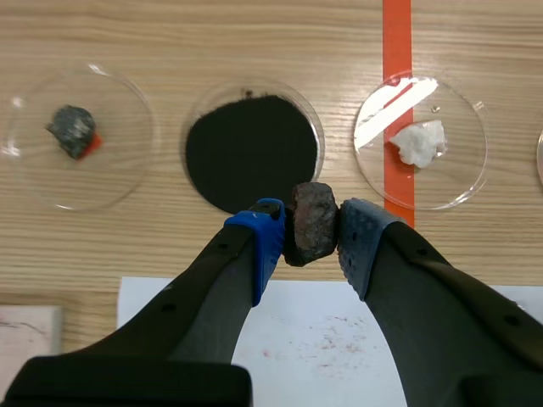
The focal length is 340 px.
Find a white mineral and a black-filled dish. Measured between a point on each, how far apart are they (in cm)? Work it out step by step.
White mineral: at (419, 142), depth ~ 20.4 cm
Black-filled dish: at (250, 153), depth ~ 20.6 cm
Difference in the image plane ~ 10.4 cm
Depth difference = 20.6 - 20.4 = 0.2 cm
Distance = sqrt(difference in the image plane**2 + depth difference**2) = sqrt(10.4**2 + 0.2**2) = 10.4 cm
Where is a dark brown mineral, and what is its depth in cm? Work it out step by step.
Position in the image: (312, 223)
Edges: (309, 262), (315, 182)
Size in the image = sqrt((315 - 309)**2 + (262 - 182)**2) = 80 px
Real size ~ 3.2 cm
Distance = focal length * real size / size in the image = 340 * 3.2 / 80 = 13.6 cm
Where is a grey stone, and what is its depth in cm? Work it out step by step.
Position in the image: (75, 128)
Edges: (58, 143), (93, 117)
Size in the image = sqrt((93 - 58)**2 + (143 - 117)**2) = 44 px
Real size ~ 2.5 cm
Distance = focal length * real size / size in the image = 340 * 2.5 / 44 = 19.3 cm
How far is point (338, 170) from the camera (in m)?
0.212
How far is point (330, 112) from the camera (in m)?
0.216
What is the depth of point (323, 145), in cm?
21.4
